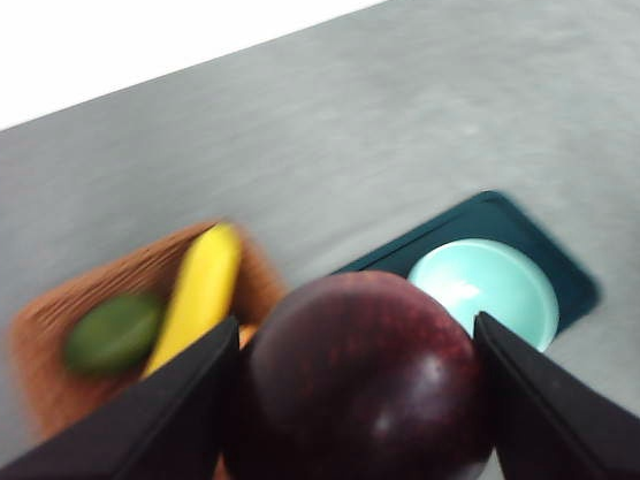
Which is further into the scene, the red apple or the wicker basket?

the wicker basket

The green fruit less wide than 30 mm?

no

